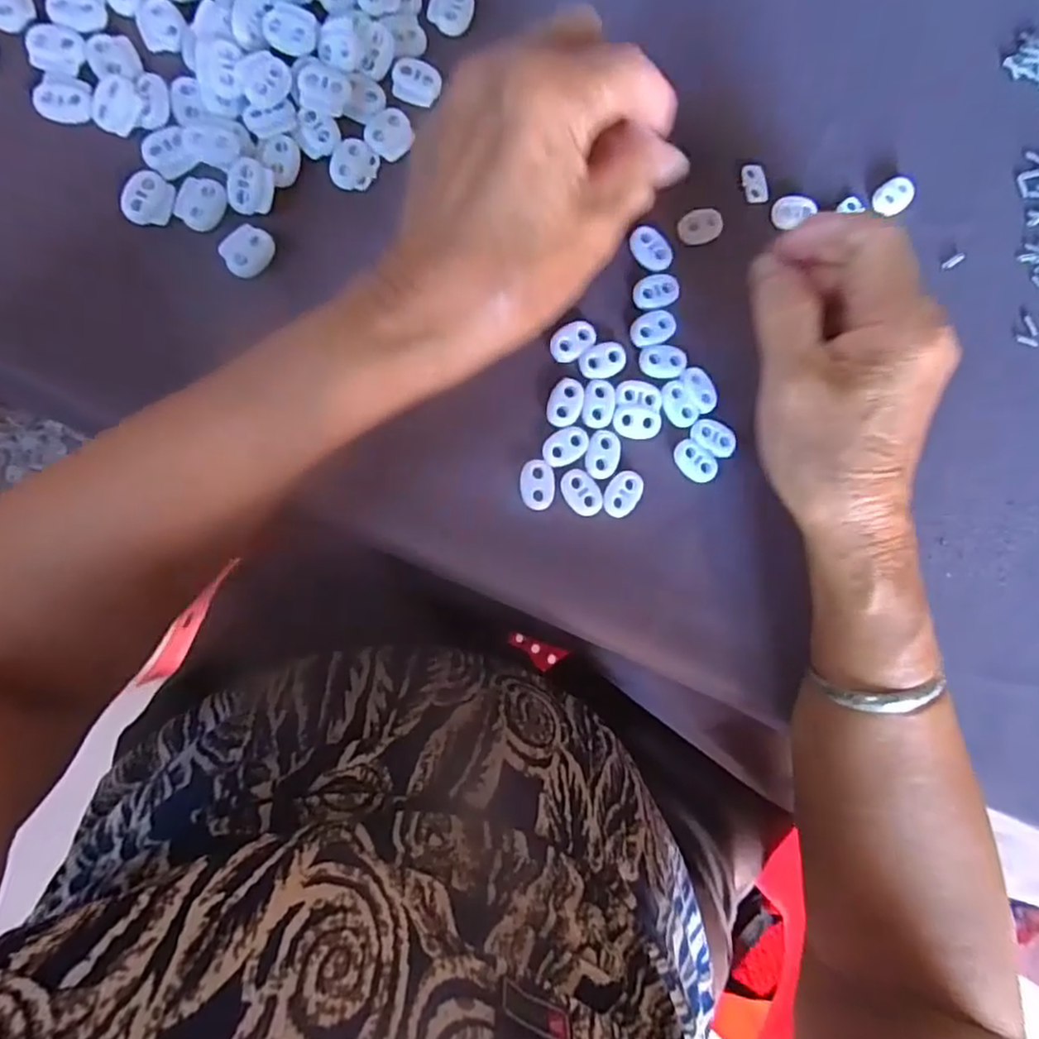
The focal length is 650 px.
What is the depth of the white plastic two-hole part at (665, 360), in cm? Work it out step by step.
Edges: (638, 362), (687, 362)
Actual size ≈ 2.3 cm
Apparent size = 687 − 638 = 49 px
Distance from the camera = focal length × actual size / apparent size = 650 × 2.3 / 49 = 30.5 cm
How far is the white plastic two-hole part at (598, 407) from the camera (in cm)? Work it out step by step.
Edges: (602, 380), (596, 429)
Actual size ≈ 2.3 cm
Apparent size = √((602 − 596)² + (429 − 380)²) = 49 px
Distance from the camera = focal length × actual size / apparent size = 650 × 2.3 / 49 = 30.5 cm
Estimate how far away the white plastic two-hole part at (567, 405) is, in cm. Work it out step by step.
Edges: (565, 377), (564, 427)
Actual size ≈ 2.3 cm
Apparent size = √((565 − 564)² + (427 − 377)²) = 50 px
Distance from the camera = focal length × actual size / apparent size = 650 × 2.3 / 50 = 29.9 cm
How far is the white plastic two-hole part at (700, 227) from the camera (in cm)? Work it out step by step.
Edges: (676, 227), (723, 227)
Actual size ≈ 2.2 cm
Apparent size = 723 − 676 = 47 px
Distance from the camera = focal length × actual size / apparent size = 650 × 2.2 / 47 = 30.4 cm
